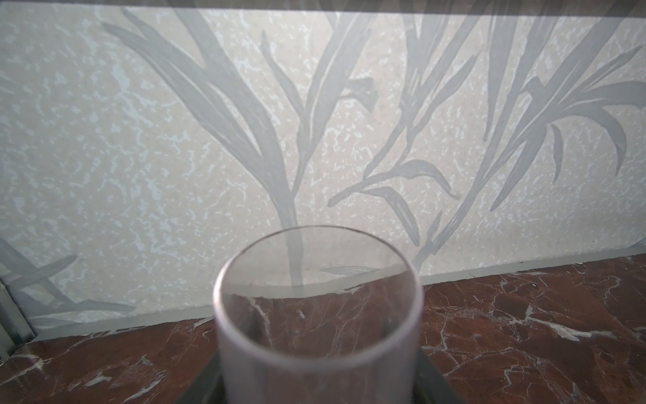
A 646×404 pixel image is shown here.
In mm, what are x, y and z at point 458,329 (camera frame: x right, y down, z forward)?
(172, 150, 284)

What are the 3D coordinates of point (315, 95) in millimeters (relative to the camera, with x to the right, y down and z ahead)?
(-8, -125, 285)

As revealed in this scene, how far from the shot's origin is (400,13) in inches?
10.60

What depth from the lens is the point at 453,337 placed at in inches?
10.81

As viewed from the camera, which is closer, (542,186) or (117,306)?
(117,306)

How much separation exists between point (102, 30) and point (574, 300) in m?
0.657

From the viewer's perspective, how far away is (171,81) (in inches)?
10.10

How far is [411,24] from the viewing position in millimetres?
275

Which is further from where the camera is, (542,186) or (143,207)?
(542,186)

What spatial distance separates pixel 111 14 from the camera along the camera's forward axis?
22.9 cm

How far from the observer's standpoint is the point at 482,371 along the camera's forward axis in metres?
0.239

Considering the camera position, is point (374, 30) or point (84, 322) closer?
point (374, 30)

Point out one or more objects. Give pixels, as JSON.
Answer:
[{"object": "upright clear wine glass", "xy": [316, 315]}]

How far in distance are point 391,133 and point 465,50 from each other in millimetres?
133

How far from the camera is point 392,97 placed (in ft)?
0.985

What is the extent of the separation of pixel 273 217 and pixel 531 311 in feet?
1.221

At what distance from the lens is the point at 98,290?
1.065ft

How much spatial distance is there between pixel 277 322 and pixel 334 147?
0.258 m
